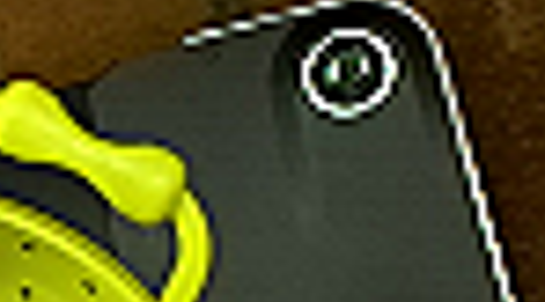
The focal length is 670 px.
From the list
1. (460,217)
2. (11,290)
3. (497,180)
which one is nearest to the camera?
(11,290)

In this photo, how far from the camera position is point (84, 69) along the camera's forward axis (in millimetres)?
740

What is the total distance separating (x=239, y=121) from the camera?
1.391 feet

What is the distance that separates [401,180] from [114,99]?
188 mm

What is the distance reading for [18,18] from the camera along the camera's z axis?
0.755m

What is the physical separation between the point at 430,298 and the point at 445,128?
9.6 centimetres

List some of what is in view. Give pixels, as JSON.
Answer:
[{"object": "loop handle", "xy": [136, 180]}]

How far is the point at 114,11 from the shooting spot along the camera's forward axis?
2.436ft

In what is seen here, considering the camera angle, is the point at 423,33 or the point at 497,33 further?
the point at 497,33

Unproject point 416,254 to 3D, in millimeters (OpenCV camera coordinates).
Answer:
(79, 60, 400)

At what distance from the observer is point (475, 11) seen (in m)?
0.704

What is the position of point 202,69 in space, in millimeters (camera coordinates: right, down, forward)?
(-46, -52, 434)

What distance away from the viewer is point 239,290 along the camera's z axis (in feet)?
1.344

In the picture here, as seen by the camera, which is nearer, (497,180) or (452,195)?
(452,195)

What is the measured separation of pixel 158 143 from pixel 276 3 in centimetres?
33.7

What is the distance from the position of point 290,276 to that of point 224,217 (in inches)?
2.13

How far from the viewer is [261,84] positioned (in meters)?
0.426

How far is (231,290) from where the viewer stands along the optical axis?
0.411m
